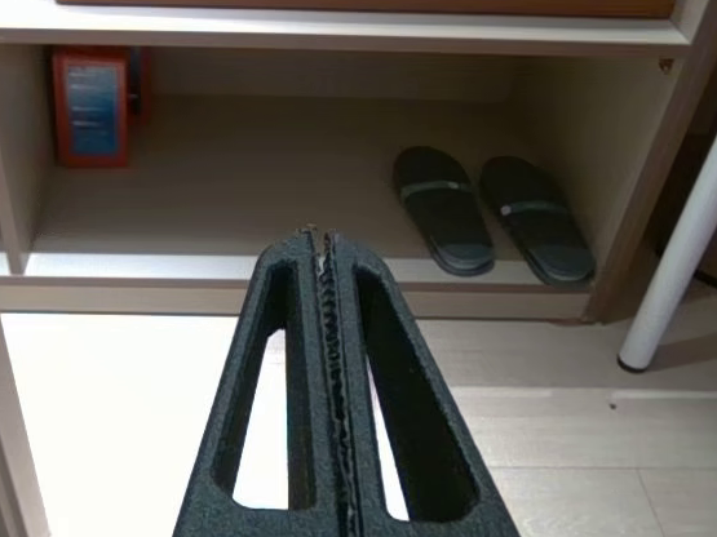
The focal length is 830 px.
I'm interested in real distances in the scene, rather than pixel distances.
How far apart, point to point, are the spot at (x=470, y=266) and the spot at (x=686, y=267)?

about 263 mm

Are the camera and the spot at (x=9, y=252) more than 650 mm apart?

yes

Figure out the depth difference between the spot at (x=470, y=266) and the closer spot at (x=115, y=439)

about 203 mm

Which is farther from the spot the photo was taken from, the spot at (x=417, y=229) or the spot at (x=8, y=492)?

the spot at (x=417, y=229)

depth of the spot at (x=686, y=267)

about 1035 mm

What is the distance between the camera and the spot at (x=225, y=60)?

about 1396 mm

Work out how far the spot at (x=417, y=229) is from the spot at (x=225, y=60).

about 456 mm

